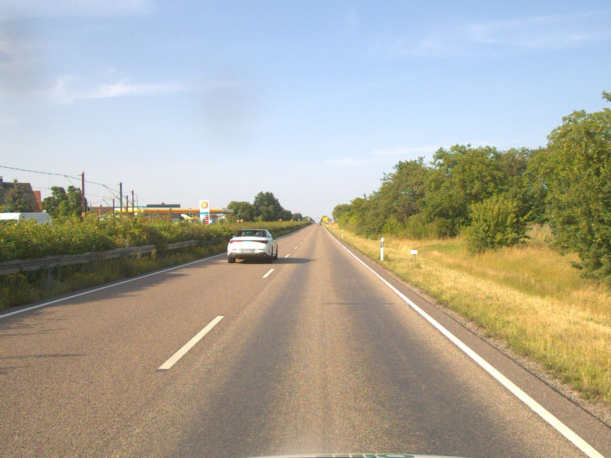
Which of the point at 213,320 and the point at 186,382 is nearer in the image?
the point at 186,382

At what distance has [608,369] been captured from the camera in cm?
694

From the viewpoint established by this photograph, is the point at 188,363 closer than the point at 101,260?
Yes

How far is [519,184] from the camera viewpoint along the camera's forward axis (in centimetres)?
6910

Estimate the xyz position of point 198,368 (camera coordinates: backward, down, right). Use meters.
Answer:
(-6.74, 1.44, -1.15)

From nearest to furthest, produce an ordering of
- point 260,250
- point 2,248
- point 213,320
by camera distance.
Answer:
point 213,320
point 2,248
point 260,250

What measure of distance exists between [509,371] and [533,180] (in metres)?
63.3

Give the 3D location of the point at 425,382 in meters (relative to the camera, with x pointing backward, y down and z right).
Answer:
(-6.14, 1.46, 1.20)

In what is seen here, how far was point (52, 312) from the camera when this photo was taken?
36.0 ft

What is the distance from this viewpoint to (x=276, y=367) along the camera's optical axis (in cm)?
678

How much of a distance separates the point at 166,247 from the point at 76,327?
15948 mm

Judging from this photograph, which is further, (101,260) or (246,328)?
(101,260)

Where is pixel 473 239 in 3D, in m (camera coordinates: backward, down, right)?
(-39.57, 0.68, 10.89)

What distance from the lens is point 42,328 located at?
9398 mm

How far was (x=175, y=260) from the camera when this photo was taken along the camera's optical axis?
2500 centimetres

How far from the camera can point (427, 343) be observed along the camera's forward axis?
812 cm

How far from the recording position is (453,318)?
10.4 meters

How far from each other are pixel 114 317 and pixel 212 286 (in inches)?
215

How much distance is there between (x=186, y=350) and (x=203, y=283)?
9.36 m

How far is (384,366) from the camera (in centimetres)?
676

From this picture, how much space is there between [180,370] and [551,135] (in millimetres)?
61976

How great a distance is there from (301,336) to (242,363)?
6.08 ft

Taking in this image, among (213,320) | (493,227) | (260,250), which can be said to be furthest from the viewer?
(493,227)
